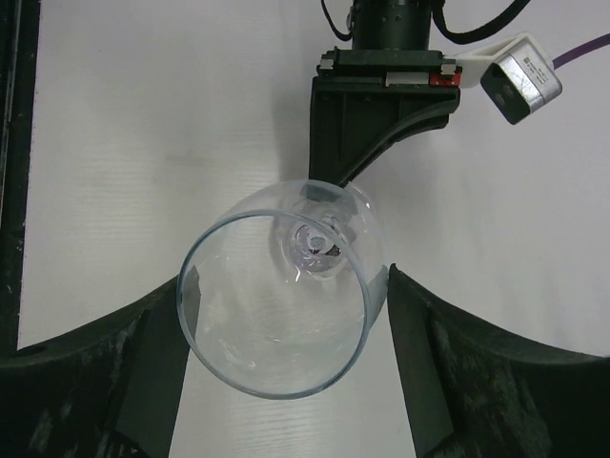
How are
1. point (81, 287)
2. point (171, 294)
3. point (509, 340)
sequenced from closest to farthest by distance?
point (509, 340) → point (171, 294) → point (81, 287)

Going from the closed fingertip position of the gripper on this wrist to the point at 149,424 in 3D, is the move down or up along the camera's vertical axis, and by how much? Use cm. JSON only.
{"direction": "down", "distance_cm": 3.3}

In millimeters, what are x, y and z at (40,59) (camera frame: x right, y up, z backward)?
(-251, 161, -347)

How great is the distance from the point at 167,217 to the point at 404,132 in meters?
0.220

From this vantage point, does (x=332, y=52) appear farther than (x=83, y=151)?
No

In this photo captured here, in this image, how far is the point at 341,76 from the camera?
25.5 centimetres

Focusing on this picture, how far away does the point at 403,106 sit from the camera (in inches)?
9.98

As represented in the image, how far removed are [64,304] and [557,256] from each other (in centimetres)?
49.7

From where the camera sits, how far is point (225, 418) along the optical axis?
32.0 cm

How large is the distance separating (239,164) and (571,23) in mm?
479

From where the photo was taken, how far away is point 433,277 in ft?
1.250

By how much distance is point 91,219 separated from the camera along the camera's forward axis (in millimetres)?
330

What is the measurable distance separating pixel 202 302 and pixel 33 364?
0.082m

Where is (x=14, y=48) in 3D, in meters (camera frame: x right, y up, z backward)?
(-0.272, 0.169, -0.344)

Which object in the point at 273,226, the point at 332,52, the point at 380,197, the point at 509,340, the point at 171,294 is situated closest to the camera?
the point at 509,340

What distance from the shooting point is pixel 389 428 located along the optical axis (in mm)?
344

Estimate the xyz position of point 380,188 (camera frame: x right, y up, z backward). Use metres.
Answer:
(0.076, 0.044, -0.389)

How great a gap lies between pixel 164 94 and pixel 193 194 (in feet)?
0.344

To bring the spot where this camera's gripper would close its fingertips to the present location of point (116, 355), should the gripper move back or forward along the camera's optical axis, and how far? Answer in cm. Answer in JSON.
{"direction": "back", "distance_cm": 6.5}

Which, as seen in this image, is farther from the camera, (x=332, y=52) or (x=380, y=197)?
(x=380, y=197)

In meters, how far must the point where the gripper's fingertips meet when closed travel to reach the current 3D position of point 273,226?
0.037

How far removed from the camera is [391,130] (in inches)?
10.10

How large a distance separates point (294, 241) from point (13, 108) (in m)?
0.321

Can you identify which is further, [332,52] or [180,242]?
[180,242]

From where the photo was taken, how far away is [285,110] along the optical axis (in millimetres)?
385

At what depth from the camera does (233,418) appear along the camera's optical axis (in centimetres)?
32.1

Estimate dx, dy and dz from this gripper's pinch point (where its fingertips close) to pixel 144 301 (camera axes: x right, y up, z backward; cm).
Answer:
(-4.3, -0.2, 3.8)
